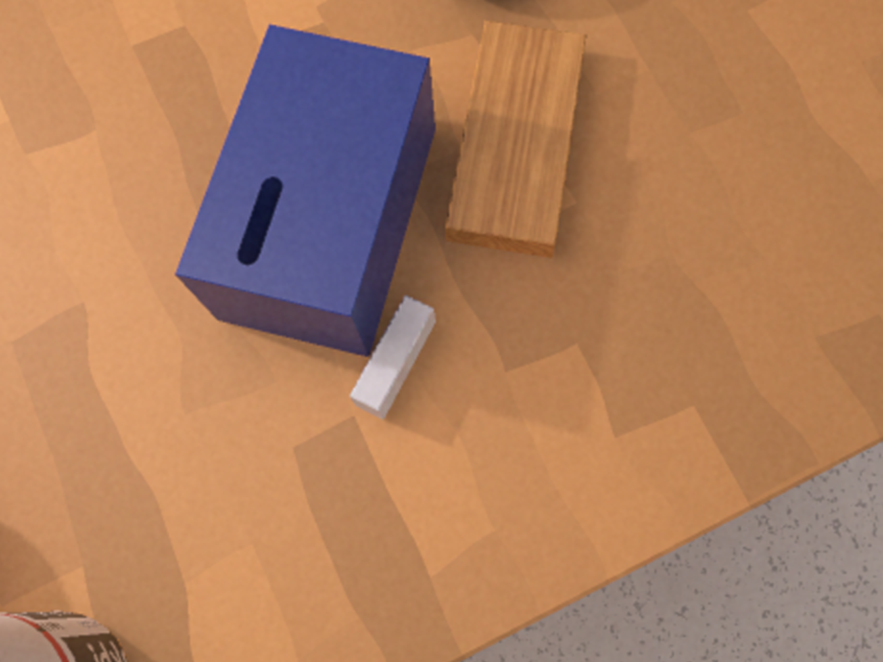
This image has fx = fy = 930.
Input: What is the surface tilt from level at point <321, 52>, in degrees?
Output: roughly 0 degrees
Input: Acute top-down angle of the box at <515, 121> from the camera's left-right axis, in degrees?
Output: roughly 80 degrees
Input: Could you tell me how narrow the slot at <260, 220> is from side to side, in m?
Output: roughly 0.009 meters
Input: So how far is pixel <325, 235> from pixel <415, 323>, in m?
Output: roughly 0.061 meters
